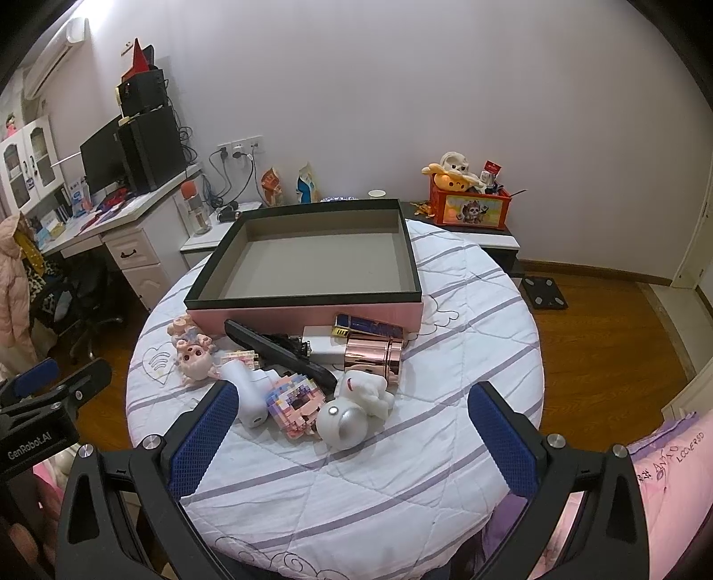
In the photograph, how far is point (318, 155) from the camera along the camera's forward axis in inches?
44.31

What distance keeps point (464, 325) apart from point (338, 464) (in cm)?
20.9

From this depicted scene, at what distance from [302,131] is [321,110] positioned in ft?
0.429

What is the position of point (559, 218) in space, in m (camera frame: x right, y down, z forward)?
(1.181, -0.494, 1.175)

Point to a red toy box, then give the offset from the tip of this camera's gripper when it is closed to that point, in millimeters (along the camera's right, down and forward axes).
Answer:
[468, 207], offset (477, -438, 874)

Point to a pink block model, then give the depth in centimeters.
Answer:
(296, 403), 23.0 centimeters

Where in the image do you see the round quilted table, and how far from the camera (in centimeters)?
(468, 357), 27.8 centimeters

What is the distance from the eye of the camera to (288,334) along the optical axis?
31.9 cm

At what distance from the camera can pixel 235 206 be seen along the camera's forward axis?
124.4 centimetres

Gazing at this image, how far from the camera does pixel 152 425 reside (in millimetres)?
234

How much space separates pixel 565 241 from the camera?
1266mm

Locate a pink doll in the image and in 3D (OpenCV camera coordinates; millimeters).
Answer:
(195, 359), at (-173, 60, 267)

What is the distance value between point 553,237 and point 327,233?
1.493 meters

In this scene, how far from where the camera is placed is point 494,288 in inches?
13.64

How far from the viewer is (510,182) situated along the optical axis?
110.1cm

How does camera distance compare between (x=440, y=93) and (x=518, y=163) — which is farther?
(x=518, y=163)

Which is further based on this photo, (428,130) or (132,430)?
(428,130)

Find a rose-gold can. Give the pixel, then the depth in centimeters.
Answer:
(374, 357), 24.8 centimeters

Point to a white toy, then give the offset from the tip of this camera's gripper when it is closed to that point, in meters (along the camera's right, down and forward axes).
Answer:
[354, 408], offset (0.001, 0.047, 0.084)

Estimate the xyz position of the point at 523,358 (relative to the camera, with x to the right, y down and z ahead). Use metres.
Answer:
(0.196, 0.060, 0.267)

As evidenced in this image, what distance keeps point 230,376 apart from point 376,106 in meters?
1.181

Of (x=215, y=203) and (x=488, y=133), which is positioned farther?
(x=215, y=203)

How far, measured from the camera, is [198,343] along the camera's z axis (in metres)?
0.281
